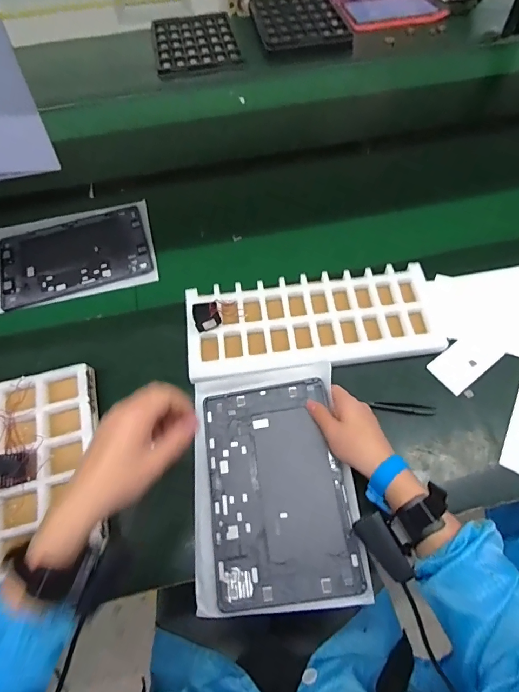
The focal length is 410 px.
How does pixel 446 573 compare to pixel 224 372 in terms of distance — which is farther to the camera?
pixel 224 372

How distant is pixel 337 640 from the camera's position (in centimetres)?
54.7

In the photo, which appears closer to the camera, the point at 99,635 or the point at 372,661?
the point at 372,661

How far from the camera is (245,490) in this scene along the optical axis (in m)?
0.512

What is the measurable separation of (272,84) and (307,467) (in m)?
0.914

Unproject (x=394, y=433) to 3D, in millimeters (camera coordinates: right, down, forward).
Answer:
(188, 122, 567)

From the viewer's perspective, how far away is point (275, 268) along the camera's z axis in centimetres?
65.6

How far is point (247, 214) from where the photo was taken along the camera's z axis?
29.26 inches

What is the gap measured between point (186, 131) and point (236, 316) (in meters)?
0.529

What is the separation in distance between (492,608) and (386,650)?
27.9 cm

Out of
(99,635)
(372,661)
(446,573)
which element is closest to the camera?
(446,573)

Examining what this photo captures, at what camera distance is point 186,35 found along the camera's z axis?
1.113 m

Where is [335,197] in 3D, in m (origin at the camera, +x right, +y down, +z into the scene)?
(0.140, -0.275, 0.752)

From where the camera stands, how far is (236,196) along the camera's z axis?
2.485 feet

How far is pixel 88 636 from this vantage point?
3.321 feet

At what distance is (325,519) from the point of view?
19.12 inches

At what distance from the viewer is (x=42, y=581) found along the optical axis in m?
0.328

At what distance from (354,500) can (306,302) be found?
0.292 metres

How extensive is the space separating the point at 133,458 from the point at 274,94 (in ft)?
3.060

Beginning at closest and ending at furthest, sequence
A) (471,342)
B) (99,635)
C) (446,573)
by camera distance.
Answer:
(446,573) < (471,342) < (99,635)

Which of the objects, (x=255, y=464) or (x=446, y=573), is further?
(x=255, y=464)

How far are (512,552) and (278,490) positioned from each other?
0.442 metres

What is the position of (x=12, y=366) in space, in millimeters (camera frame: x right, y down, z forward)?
(-370, 31, 610)
